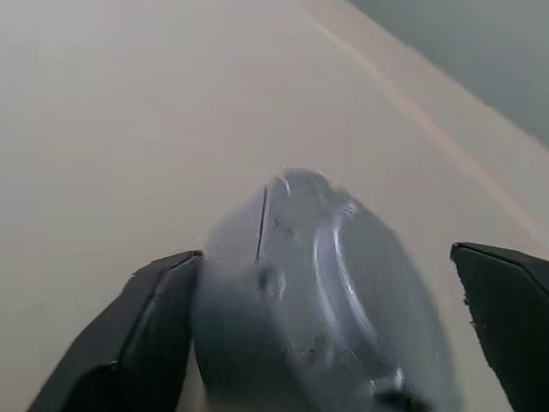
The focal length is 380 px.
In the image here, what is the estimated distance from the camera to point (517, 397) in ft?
0.233

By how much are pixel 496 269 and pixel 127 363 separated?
78 millimetres

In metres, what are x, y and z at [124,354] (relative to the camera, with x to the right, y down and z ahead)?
(-0.025, 0.025, 0.062)

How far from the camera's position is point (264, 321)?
0.260ft

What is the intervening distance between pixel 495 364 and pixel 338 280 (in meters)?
0.039

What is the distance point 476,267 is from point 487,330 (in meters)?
0.015

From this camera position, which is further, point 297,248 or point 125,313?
point 297,248

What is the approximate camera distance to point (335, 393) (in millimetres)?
73

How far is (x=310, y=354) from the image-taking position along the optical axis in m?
0.075

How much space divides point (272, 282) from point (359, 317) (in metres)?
0.020

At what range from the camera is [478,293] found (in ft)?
0.287

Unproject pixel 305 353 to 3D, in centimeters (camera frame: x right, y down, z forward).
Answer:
(0.6, 3.0, 7.5)

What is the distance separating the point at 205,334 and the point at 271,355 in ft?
0.053

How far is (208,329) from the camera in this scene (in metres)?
0.083

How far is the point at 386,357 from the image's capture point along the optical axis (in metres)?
0.075

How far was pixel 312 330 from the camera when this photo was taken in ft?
0.253

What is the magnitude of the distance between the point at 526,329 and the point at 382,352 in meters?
0.028

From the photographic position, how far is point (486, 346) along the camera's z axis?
0.270 ft

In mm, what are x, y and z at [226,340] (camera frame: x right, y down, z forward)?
(-10, 29, 80)
